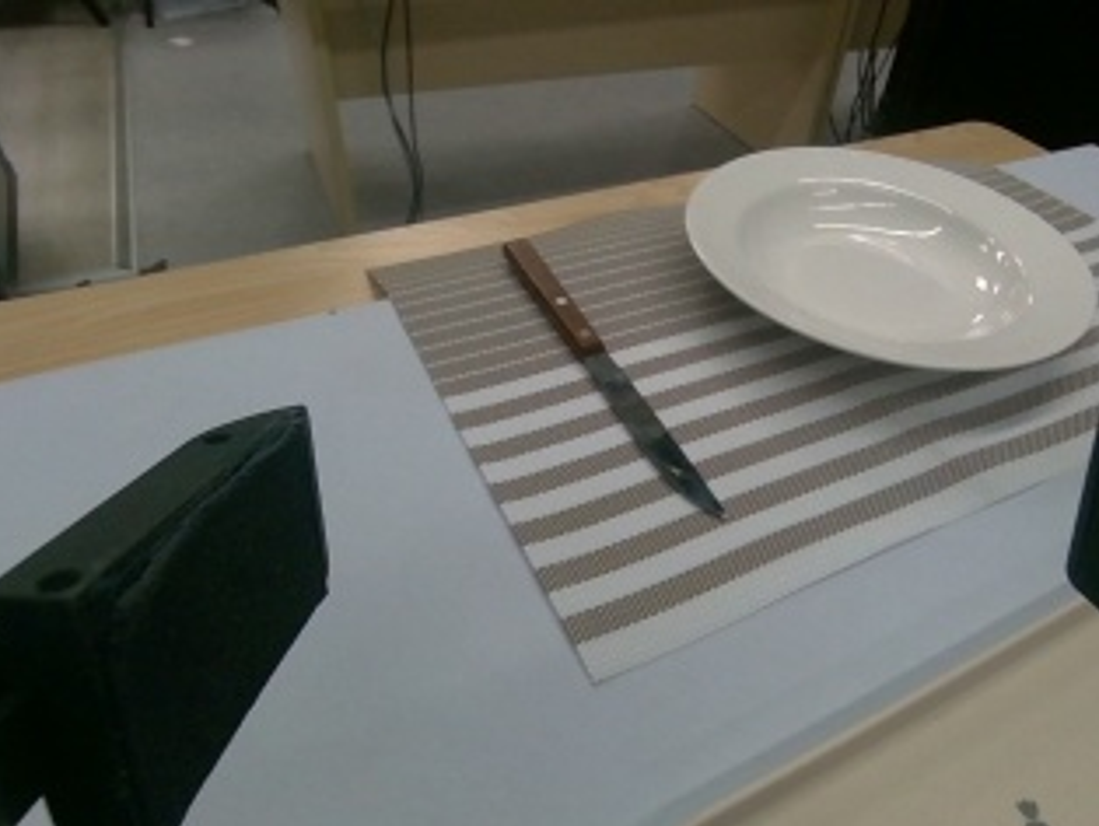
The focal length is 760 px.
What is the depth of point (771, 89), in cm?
204.4
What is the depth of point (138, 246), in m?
1.639
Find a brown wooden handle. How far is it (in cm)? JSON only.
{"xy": [537, 274], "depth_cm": 40.1}
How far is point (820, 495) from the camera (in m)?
0.316
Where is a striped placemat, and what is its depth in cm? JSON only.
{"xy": [848, 446], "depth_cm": 33.9}
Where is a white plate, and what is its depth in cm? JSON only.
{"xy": [869, 250], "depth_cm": 45.0}
